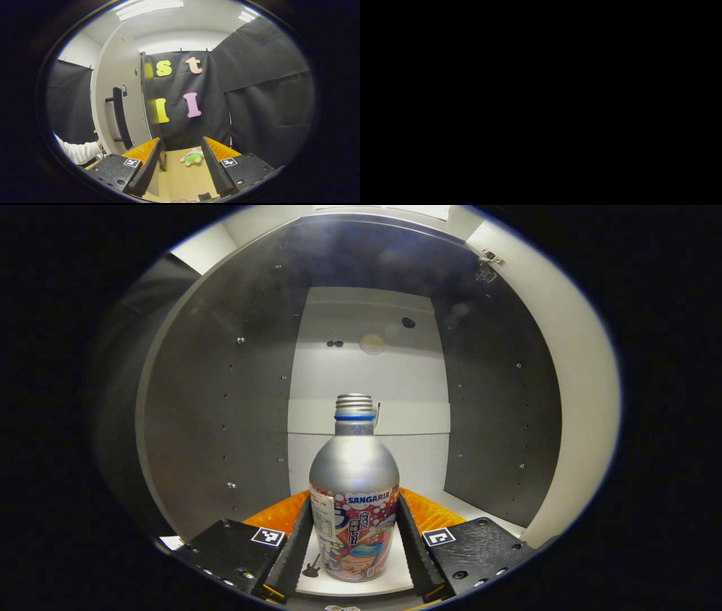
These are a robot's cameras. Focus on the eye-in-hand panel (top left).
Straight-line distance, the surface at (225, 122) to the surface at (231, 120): 0.059 metres.
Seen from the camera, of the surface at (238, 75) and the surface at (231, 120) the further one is the surface at (231, 120).
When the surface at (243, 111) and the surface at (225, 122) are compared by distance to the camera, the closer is the surface at (243, 111).
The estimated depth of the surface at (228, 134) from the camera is 0.654 metres.
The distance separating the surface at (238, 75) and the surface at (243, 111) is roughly 0.286 metres.
